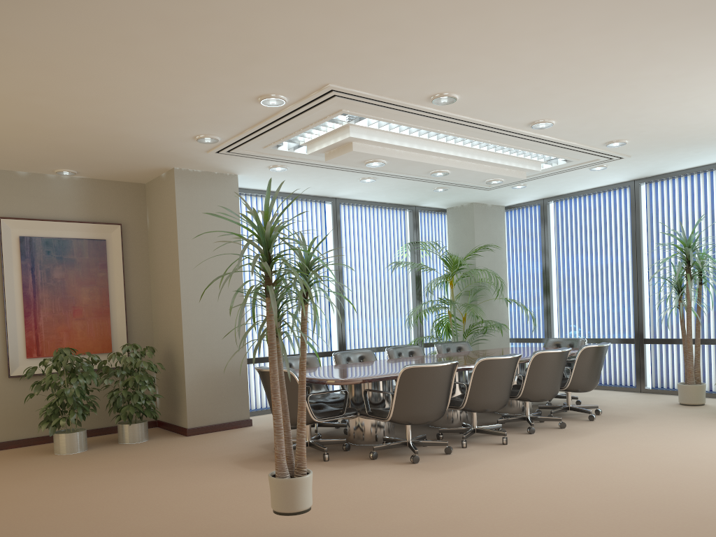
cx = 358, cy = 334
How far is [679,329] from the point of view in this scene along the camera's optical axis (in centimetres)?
850

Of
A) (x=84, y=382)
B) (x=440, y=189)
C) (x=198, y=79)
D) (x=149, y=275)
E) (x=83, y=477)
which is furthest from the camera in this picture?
(x=440, y=189)

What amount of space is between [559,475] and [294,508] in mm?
2289

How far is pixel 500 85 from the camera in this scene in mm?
4836

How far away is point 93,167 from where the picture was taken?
6.77 m

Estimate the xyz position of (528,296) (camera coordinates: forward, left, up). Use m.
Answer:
(10.47, -2.90, 0.63)

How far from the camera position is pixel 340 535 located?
363cm

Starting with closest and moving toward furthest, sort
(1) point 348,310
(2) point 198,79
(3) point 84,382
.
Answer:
(2) point 198,79 < (3) point 84,382 < (1) point 348,310

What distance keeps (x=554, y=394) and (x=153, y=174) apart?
16.9ft

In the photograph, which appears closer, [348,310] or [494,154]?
[494,154]

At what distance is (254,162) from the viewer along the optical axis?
22.5ft

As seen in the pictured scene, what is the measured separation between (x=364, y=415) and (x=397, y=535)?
212 centimetres

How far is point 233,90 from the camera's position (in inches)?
185

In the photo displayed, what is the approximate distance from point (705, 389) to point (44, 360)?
7.68 metres

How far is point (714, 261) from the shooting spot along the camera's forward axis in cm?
759

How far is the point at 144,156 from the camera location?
21.0 ft

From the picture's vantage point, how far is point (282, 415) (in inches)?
136

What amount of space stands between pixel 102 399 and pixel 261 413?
2.03 metres

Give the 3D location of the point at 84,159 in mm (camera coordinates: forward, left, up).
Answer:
(6449, 2856, 1823)

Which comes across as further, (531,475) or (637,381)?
(637,381)

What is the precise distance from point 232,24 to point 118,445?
4647 millimetres

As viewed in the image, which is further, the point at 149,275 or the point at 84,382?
the point at 149,275

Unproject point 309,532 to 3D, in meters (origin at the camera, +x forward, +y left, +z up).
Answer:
(3.71, 0.29, -1.19)
